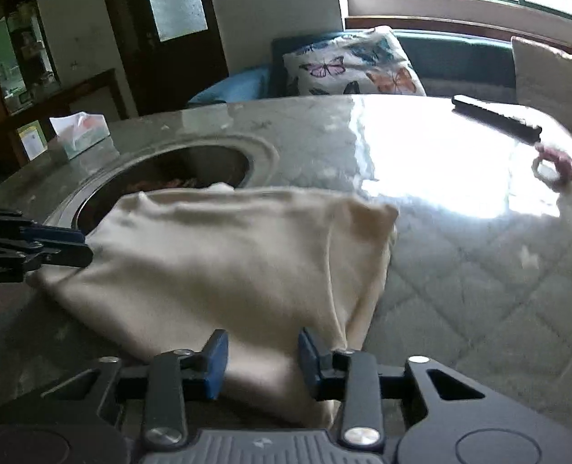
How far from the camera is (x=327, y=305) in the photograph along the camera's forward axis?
174 mm

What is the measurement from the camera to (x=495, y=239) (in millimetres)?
233

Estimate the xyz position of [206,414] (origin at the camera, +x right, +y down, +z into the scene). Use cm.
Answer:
(-4.1, 9.6, 15.5)

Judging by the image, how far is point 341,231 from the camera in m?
0.214

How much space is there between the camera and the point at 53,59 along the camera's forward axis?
2180 mm

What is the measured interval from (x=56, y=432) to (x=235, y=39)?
226.2 cm

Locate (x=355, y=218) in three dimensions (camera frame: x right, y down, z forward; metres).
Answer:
(0.046, -0.009, 0.220)

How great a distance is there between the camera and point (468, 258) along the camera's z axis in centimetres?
22.1

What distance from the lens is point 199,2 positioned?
7.060 ft

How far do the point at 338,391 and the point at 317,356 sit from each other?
1.5cm

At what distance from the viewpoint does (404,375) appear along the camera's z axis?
85mm

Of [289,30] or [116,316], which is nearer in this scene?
[116,316]

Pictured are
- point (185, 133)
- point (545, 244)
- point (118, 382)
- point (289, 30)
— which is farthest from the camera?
point (289, 30)

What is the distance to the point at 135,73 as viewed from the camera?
89.22 inches

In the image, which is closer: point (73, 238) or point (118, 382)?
point (118, 382)

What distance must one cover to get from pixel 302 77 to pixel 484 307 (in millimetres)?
1556

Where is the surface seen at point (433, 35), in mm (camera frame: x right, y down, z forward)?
(810, -1071, 1474)

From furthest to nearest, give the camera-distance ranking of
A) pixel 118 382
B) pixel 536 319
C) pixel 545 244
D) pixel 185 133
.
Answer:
pixel 185 133
pixel 545 244
pixel 536 319
pixel 118 382

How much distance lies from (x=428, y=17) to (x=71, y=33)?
8.905 ft

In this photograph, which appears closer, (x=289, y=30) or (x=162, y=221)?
(x=162, y=221)

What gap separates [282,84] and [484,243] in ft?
5.561

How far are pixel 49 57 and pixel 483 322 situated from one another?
134.61 inches

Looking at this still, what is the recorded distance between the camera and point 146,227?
271mm
